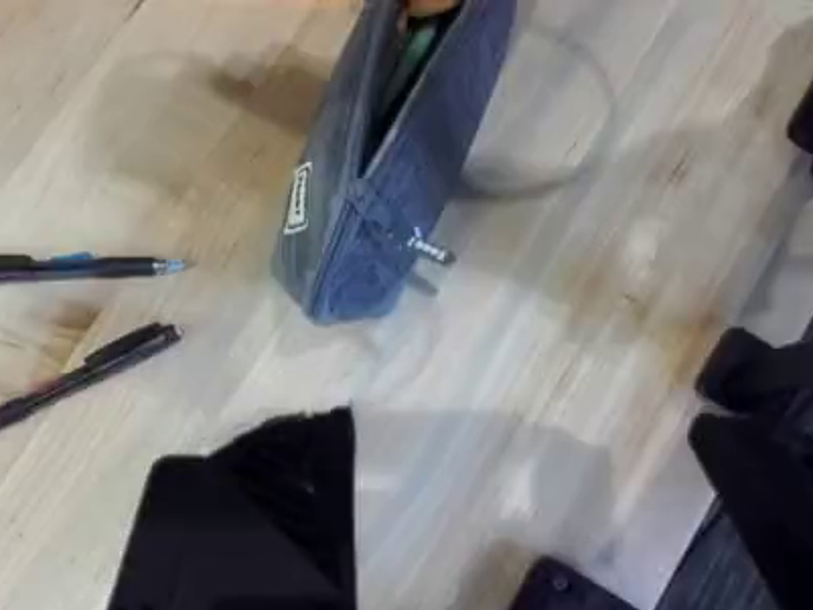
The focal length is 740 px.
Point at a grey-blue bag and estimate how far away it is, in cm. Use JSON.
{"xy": [378, 173], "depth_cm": 34.9}
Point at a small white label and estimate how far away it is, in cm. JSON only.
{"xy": [297, 215], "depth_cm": 39.2}
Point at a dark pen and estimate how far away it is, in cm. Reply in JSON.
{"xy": [149, 341], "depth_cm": 41.9}
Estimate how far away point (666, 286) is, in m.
0.442
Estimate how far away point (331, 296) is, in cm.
38.3
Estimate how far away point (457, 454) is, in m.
0.425
